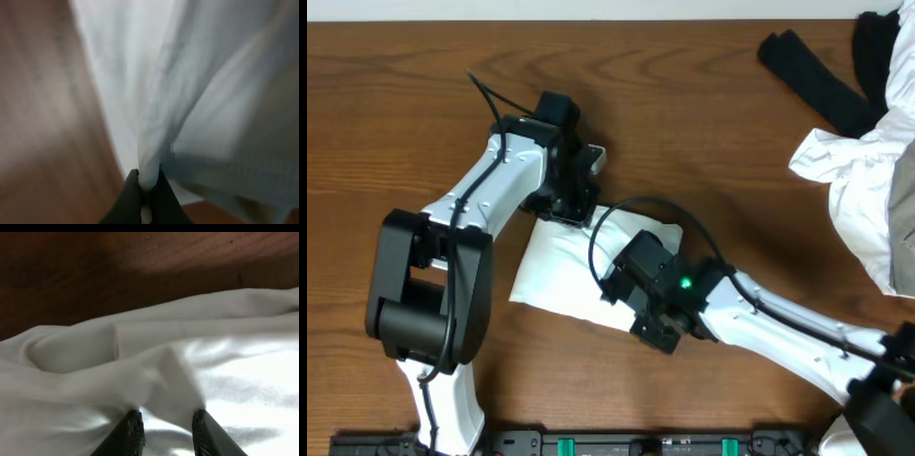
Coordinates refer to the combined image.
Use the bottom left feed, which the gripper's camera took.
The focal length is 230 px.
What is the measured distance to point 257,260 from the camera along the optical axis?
110mm

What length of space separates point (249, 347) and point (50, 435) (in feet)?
0.292

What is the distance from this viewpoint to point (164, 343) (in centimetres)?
9.5

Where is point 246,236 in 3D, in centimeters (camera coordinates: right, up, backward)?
(4.6, 5.0, -10.4)

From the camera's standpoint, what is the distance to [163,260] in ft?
0.333

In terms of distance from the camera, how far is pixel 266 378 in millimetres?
103

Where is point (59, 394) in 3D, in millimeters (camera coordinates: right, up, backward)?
(-34, -19, -92)

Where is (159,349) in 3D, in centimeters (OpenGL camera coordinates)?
(0.4, -0.2, -9.4)

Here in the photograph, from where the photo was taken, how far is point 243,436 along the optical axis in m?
0.110

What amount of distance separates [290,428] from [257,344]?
0.051 m

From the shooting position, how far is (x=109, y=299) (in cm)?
10.4

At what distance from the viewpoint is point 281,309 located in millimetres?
106

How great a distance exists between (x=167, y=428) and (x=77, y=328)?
0.185 feet

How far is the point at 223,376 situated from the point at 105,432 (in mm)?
55

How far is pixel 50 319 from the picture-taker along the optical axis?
0.103 m

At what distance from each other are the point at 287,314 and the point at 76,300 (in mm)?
96

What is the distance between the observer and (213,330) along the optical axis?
9.7 centimetres
